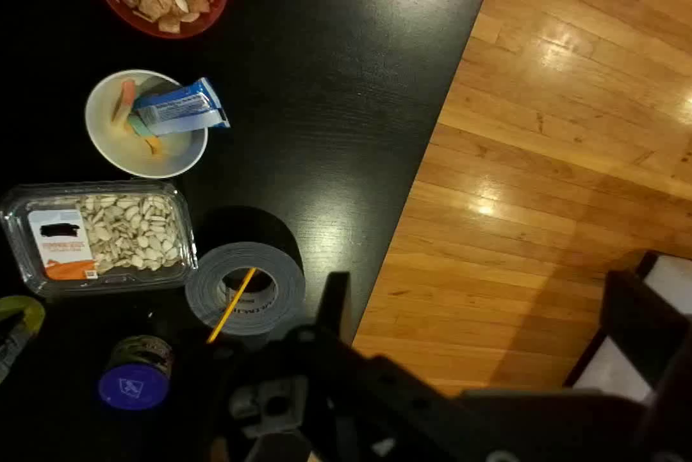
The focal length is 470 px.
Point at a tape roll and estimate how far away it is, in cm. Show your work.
Position in the image: (272, 300)
Endpoints: (185, 288), (304, 288)
Size in pixels = 304 - 185 = 119 px
Physical size: about 15.3 cm
Depth = focal length * physical size / size in pixels = 470 * 15.3 / 119 = 60.4 cm
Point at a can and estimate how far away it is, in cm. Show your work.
Position in the image: (132, 387)
Endpoints: (129, 409), (142, 335)
Size in pixels = sqrt((142 - 129)^2 + (409 - 335)^2) = 75 px
Physical size: about 10.5 cm
Depth = focal length * physical size / size in pixels = 470 * 10.5 / 75 = 65.8 cm
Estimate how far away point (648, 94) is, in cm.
153.7
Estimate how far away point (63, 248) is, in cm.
52.7
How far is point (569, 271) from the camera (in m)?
1.853
